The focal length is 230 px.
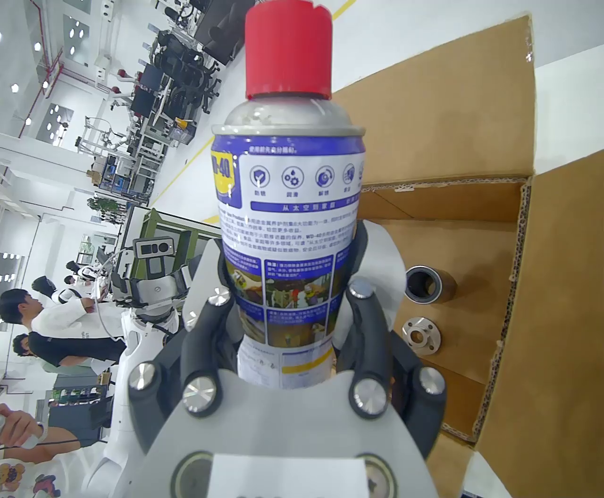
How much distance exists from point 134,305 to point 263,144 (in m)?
0.35

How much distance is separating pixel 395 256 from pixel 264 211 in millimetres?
55

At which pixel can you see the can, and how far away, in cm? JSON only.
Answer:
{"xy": [288, 199], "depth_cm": 7.3}

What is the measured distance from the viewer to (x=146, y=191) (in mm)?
5175

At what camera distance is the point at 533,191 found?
0.16 meters

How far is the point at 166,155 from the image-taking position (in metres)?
5.17

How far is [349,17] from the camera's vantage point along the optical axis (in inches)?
63.93

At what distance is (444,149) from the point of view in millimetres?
204

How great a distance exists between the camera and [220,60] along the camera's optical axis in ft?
11.11

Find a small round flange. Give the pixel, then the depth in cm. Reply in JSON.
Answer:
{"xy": [418, 336], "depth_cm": 34.0}

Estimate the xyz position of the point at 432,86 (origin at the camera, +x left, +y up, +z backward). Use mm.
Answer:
(-128, 143, -193)

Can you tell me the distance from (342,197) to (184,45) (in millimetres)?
4665

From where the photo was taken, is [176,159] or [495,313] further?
[176,159]

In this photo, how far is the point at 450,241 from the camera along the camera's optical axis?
13.19 inches

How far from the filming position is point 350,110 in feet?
0.85

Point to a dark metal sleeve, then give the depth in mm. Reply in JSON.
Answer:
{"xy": [425, 285], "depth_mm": 311}

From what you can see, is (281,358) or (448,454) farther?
(448,454)

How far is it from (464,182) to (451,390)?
0.793 ft

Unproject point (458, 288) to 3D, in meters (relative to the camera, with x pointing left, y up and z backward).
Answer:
(-0.244, -0.068, -0.318)
